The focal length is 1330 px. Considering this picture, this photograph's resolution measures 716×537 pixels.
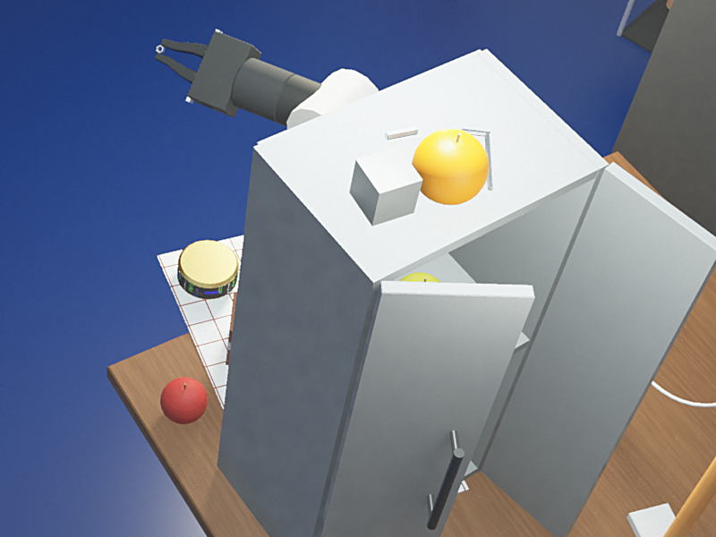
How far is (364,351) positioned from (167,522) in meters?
1.228

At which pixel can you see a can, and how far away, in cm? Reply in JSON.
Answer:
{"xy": [208, 269], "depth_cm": 183.6}

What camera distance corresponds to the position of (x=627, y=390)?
1.436m

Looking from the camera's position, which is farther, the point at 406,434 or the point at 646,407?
the point at 646,407

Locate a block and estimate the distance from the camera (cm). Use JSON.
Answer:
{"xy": [385, 186], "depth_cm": 117.2}

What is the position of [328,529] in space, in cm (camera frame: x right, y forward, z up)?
(-3.2, 148.0, -29.1)

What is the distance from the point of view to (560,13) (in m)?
3.427

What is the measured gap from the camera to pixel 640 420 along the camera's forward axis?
1.824m

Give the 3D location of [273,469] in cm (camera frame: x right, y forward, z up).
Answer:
(-9.7, 152.8, -23.1)

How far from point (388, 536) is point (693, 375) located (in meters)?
0.603

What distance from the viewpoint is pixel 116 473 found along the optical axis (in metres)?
2.400

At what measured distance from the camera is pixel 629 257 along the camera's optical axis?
52.37 inches

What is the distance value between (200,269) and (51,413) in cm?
76.6

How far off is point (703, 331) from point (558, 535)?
440mm

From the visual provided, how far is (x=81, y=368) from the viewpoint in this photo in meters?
2.533

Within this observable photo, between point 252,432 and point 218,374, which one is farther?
point 218,374

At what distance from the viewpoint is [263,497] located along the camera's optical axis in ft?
5.219

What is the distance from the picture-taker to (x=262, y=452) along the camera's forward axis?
1.535 meters

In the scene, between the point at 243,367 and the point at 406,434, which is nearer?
the point at 406,434
